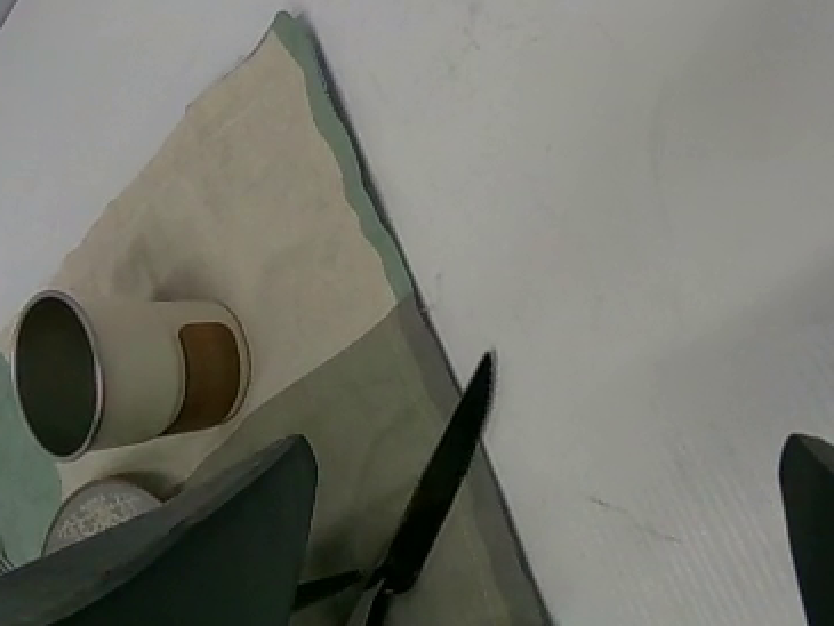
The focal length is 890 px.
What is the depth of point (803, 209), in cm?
29.0
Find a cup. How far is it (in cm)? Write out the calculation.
Pixel: (110, 371)
Edges: (12, 375), (247, 375)
Apparent size = 247 - 12 = 235 px
Real size ≈ 10.8 cm
Depth = focal length * real size / apparent size = 890 * 10.8 / 235 = 40.9 cm
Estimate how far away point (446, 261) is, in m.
0.375
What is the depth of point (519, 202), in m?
0.353
